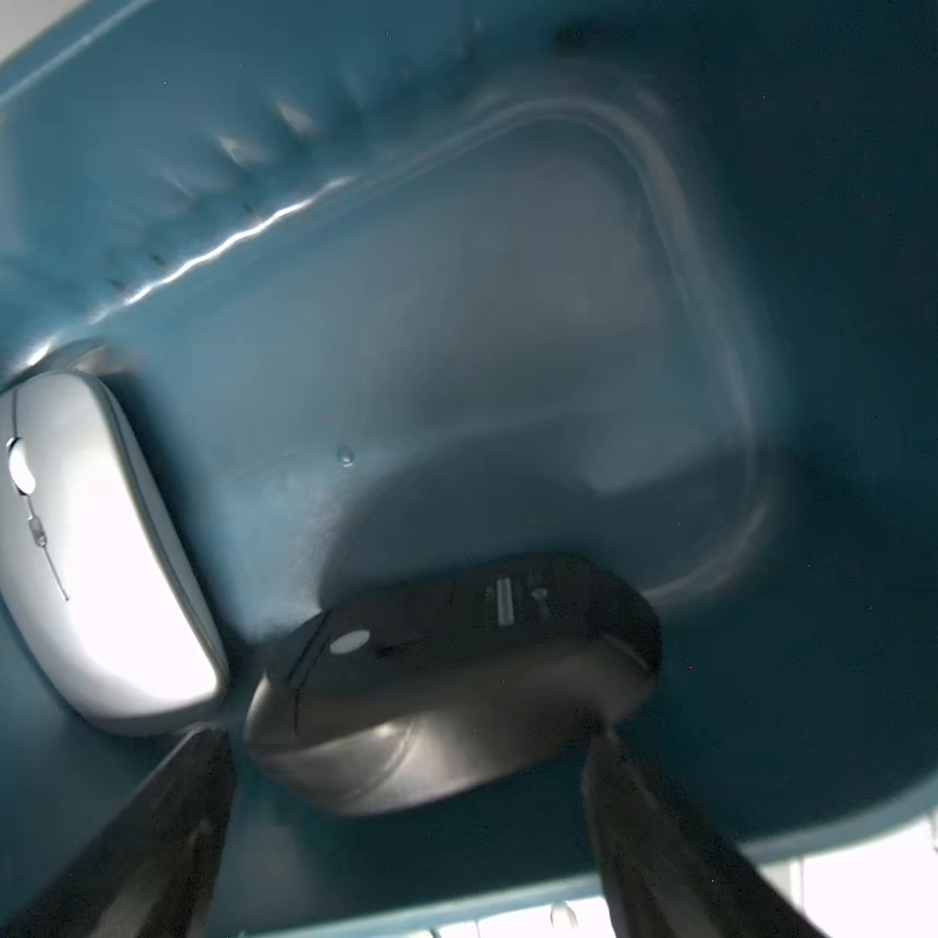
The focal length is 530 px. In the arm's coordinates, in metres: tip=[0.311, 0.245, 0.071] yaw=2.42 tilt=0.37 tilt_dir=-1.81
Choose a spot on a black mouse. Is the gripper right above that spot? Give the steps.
Black mouse: at (377, 747)
Where the gripper would land: (429, 719)
Offset right in the picture ≈ -0.011 m
Offset up in the picture ≈ -0.007 m
Picture right, in the arm's axes = (cos(yaw), sin(yaw)) = (cos(2.42), sin(2.42)) = (-0.751, 0.661)
Picture up, in the arm's axes = (-sin(yaw), cos(yaw)) = (-0.661, -0.751)
Move = offset right × picture right + offset up × picture up = -0.011 × (-0.751, 0.661) + (-0.007) × (-0.661, -0.751) = (0.013, -0.002) m
New position = tip + move = (0.311, 0.245) + (0.013, -0.002) = (0.324, 0.243) m
Length of the move = √(0.013² + (-0.002)²) = 0.013 m
Lined up (within 0.02 m)? 0.013 < 0.02, so yes
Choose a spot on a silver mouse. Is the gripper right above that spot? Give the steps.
Silver mouse: at (101, 591)
Where the gripper would land: (429, 719)
Offset right in the picture ≈ -0.098 m
Offset up in the picture ≈ 0.008 m
Picture right, in the arm's axes = (cos(yaw), sin(yaw)) = (cos(2.42), sin(2.42)) = (-0.751, 0.661)
Picture up, in the arm's axes = (-sin(yaw), cos(yaw)) = (-0.661, -0.751)
Move = offset right × picture right + offset up × picture up = -0.098 × (-0.751, 0.661) + 0.008 × (-0.661, -0.751) = (0.068, -0.071) m
New position = tip + move = (0.311, 0.245) + (0.068, -0.071) = (0.379, 0.174) m
Length of the move = √(0.068² + (-0.071)²) = 0.098 m
Lined up (within 0.02 m)? 0.098 ≥ 0.02, so no
